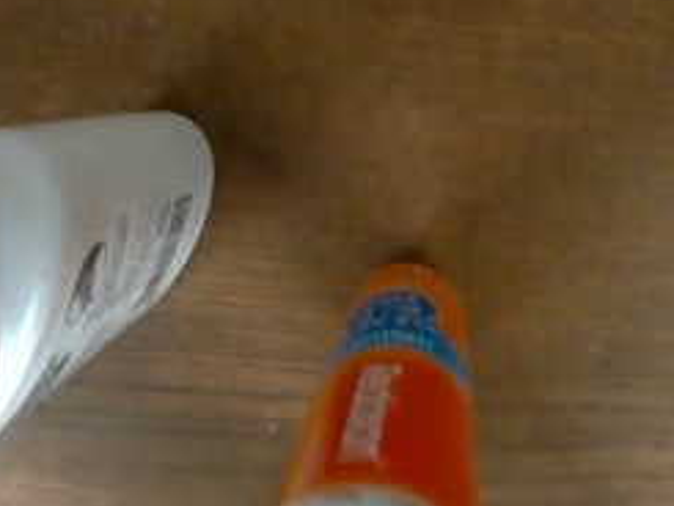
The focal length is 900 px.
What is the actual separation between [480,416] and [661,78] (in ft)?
0.295

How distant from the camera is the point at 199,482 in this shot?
23.0cm

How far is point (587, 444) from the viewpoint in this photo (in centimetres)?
21.6

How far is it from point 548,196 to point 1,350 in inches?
5.07

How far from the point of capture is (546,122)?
0.203 meters

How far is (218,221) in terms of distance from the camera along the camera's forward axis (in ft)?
0.711

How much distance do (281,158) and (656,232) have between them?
0.089 m

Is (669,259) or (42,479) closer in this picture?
(669,259)

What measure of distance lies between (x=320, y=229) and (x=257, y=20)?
1.98 inches

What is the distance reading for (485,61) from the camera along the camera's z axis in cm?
20.2

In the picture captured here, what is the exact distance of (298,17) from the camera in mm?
206

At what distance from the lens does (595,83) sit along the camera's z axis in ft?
0.657

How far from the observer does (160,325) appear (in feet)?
0.733

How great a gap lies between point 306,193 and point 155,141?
4.8 cm

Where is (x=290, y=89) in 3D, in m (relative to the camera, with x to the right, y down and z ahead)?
(-0.011, -0.038, 0.209)

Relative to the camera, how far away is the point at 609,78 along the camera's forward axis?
200 millimetres

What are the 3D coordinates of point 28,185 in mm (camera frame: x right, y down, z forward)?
(-42, -9, 125)

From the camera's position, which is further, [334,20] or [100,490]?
[100,490]

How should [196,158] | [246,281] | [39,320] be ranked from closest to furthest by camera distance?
[39,320] < [196,158] < [246,281]

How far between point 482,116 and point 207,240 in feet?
0.235

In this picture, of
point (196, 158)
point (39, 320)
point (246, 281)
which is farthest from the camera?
point (246, 281)

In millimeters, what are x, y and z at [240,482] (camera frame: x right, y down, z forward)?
(-24, 59, 229)
